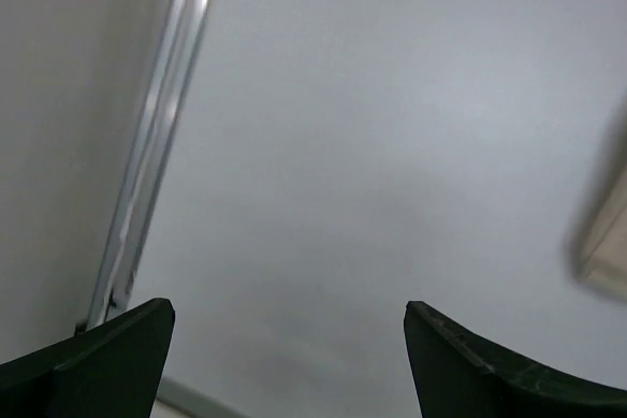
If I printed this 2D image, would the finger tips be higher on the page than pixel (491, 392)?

Yes.

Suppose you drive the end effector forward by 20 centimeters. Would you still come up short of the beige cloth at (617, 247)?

No.

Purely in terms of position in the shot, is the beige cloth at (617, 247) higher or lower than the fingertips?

Higher.

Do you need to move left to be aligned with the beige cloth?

No.

